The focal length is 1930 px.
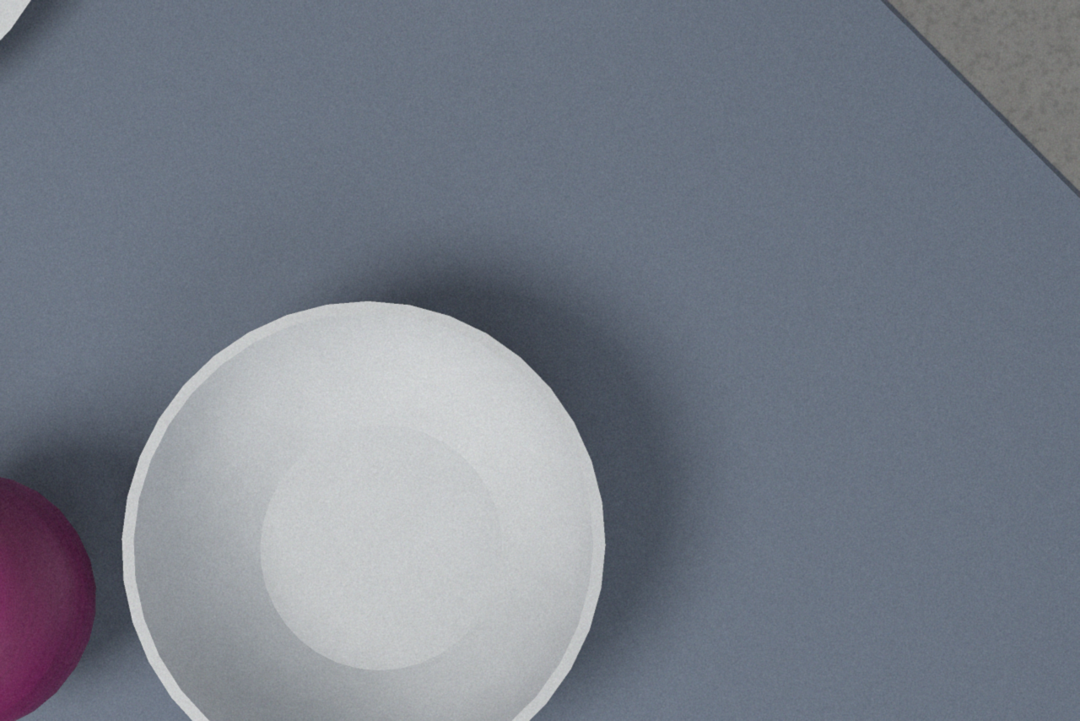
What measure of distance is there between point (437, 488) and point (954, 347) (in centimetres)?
14.5

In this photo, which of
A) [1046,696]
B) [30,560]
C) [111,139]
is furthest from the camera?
[111,139]

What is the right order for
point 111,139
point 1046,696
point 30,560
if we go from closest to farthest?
1. point 30,560
2. point 1046,696
3. point 111,139

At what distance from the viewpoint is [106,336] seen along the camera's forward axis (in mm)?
536

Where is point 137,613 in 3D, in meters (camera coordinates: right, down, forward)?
(-0.102, 0.064, 0.488)

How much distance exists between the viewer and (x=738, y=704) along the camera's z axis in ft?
1.677

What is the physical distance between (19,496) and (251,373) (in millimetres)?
67

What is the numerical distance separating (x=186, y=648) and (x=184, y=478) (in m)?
0.045

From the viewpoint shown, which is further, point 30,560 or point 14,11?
point 14,11

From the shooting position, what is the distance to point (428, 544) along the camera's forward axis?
0.518 meters

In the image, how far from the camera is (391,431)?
0.523 m

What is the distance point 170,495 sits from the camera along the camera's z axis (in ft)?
1.652

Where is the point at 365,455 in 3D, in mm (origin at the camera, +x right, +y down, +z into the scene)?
(-47, 26, 522)

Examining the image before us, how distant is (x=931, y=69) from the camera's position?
530 millimetres

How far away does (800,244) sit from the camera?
0.526 meters

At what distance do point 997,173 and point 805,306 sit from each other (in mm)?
64

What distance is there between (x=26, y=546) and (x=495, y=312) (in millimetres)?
140

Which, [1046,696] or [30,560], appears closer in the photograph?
[30,560]

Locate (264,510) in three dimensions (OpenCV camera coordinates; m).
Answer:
(-0.075, 0.041, 0.522)

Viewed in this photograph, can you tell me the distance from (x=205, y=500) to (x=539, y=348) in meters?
0.099

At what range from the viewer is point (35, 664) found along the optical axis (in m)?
0.475

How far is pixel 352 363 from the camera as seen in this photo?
1.684 feet

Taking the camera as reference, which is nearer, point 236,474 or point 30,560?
point 30,560
